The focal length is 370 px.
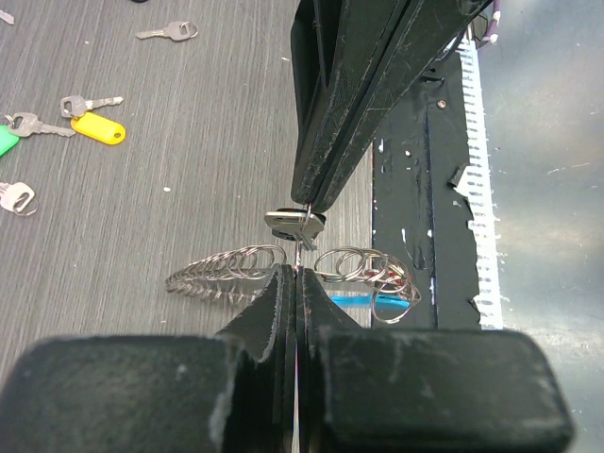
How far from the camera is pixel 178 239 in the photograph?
0.32 m

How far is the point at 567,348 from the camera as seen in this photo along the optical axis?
34.5 centimetres

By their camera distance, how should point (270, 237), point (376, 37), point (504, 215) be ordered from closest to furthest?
1. point (376, 37)
2. point (270, 237)
3. point (504, 215)

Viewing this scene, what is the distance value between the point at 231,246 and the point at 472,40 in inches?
14.73

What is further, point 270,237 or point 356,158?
point 270,237

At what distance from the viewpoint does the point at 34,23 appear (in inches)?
13.77

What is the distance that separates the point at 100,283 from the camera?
29.6cm

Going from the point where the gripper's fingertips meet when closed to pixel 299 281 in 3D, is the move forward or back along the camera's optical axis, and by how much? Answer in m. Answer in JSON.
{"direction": "back", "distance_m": 0.026}

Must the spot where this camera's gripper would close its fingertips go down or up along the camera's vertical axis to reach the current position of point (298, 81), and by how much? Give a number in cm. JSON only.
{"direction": "up", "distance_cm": 7.7}

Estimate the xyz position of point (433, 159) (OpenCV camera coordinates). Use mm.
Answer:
(134, -70, 378)

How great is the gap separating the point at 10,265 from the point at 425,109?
1.340ft

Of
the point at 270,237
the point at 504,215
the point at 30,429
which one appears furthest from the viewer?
the point at 504,215

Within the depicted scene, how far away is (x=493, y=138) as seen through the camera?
400 mm

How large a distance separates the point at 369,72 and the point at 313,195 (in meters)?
0.04

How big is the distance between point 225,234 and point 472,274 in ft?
0.77

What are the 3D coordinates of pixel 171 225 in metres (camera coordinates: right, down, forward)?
(-0.113, -0.003, 0.318)

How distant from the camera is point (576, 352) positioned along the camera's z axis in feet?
1.13

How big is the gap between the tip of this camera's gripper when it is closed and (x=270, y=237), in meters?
0.18

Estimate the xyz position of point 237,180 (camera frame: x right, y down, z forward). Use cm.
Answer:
(-6.0, -4.4, 34.0)

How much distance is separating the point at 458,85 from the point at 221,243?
31.3 cm

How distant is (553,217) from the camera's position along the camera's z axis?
38.3 centimetres

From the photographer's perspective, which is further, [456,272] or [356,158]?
[456,272]

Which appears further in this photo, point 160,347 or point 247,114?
point 247,114

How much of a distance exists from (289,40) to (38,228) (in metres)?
0.30

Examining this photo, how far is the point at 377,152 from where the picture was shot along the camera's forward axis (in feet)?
1.22

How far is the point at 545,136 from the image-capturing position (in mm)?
412

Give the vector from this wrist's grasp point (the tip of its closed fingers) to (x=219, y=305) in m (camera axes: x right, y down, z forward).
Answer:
(-0.066, 0.045, 0.157)
